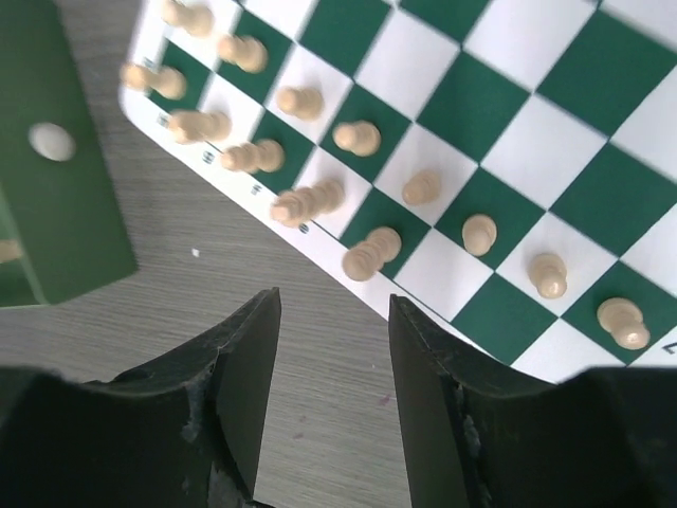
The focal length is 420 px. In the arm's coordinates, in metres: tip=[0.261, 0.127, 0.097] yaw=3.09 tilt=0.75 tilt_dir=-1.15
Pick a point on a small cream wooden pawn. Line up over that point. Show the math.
Small cream wooden pawn: pixel (382, 246)
Where the gripper would land: (362, 280)
Error right in the image ≈ 0.002 m
Error up in the image ≈ 0.011 m
Image right, in the arm's axes = (cos(yaw), sin(yaw)) = (cos(3.09), sin(3.09)) = (-0.999, 0.052)
Image up, in the arm's axes = (-sin(yaw), cos(yaw)) = (-0.052, -0.999)
Move = error right × image right + error up × image up = 0.002 × (-0.999, 0.052) + 0.011 × (-0.052, -0.999) = (-0.003, -0.011) m
New position = tip + move = (0.261, 0.127) + (-0.003, -0.011) = (0.258, 0.116) m
Distance to move = √((-0.003)² + (-0.011)²) = 0.011 m
Lined up to begin with (within 0.02 m)? 0.011 < 0.02, so yes
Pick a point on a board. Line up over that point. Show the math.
Board: pixel (540, 103)
Where the gripper would land: (362, 280)
Error right in the image ≈ 0.064 m
Error up in the image ≈ 0.075 m
Image right, in the arm's axes = (cos(yaw), sin(yaw)) = (cos(3.09), sin(3.09)) = (-0.999, 0.052)
Image up, in the arm's axes = (-sin(yaw), cos(yaw)) = (-0.052, -0.999)
Move = error right × image right + error up × image up = 0.064 × (-0.999, 0.052) + 0.075 × (-0.052, -0.999) = (-0.068, -0.072) m
New position = tip + move = (0.261, 0.127) + (-0.068, -0.072) = (0.193, 0.055) m
Distance to move = √((-0.068)² + (-0.072)²) = 0.099 m
Lined up to begin with (within 0.02 m)? 0.099 ≥ 0.02, so no
